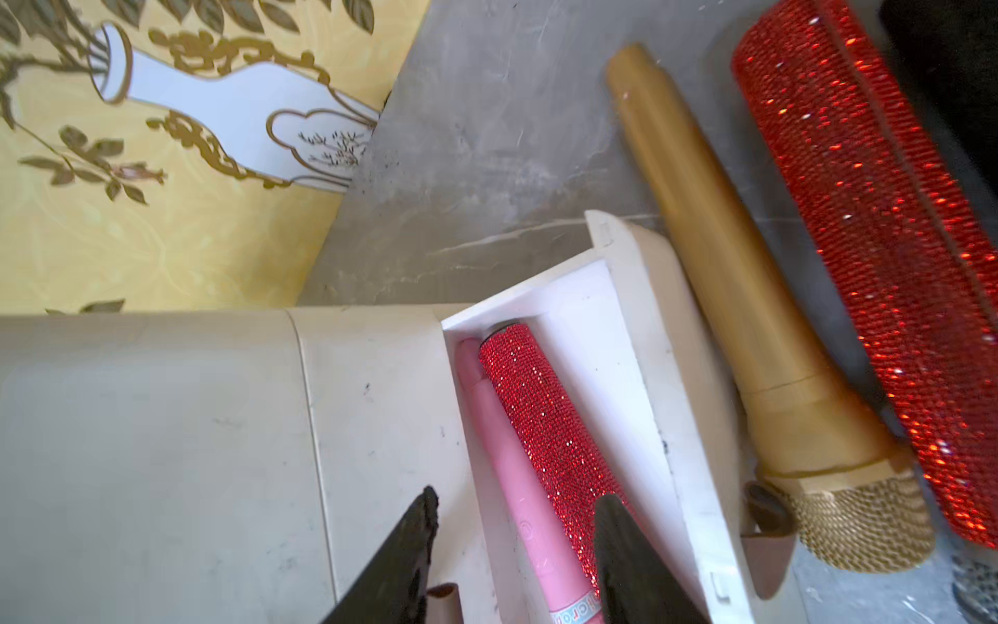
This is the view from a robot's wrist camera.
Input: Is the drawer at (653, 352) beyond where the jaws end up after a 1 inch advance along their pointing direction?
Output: yes
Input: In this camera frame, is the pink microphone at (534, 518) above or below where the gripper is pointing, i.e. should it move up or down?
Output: down
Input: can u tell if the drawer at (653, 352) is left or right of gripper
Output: right
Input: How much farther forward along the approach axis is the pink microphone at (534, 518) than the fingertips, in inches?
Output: 3.0
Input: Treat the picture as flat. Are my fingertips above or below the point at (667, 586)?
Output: above
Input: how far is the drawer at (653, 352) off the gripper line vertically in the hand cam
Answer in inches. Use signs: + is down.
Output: -0.5
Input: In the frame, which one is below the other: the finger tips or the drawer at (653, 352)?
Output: the finger tips
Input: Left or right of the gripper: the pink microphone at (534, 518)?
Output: right
